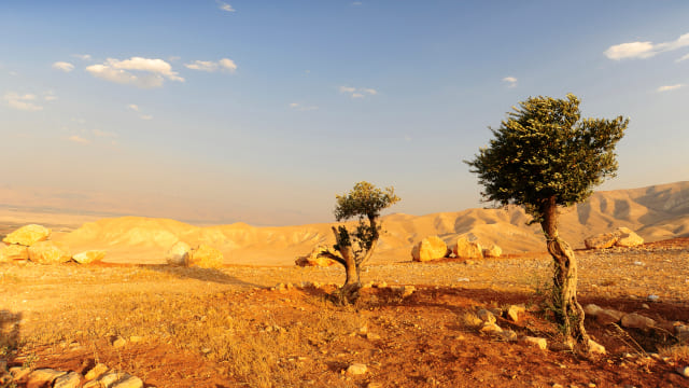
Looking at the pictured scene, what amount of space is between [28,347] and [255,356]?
694cm

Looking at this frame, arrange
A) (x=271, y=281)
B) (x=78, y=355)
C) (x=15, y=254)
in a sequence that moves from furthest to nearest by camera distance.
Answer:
(x=15, y=254) → (x=271, y=281) → (x=78, y=355)

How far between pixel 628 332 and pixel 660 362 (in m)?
3.52

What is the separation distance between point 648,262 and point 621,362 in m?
19.9

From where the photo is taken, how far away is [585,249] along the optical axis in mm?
34031

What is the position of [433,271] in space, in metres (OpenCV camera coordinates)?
(7.02, 6.09, 27.20)

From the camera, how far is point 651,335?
1066 centimetres

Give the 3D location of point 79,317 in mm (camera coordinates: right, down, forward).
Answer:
(-10503, 4879, 13617)

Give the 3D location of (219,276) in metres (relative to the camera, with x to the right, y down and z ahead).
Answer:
(-10.16, 6.67, 27.86)

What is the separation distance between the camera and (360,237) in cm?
1730

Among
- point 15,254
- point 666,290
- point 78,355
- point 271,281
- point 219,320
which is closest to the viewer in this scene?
point 78,355

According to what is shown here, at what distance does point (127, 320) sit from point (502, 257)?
32.3 metres

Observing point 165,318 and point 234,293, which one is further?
point 234,293

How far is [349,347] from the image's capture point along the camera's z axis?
32.0 feet

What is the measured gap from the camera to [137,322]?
12.5 metres

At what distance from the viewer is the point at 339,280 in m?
25.0

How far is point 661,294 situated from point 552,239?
26.2ft

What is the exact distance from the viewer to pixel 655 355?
8234 millimetres

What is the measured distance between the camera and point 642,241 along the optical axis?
3303 centimetres

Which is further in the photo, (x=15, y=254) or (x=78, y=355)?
(x=15, y=254)

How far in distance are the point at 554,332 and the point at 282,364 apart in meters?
8.23

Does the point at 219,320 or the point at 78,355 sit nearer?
the point at 78,355

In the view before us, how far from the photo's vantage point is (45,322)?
12953 mm
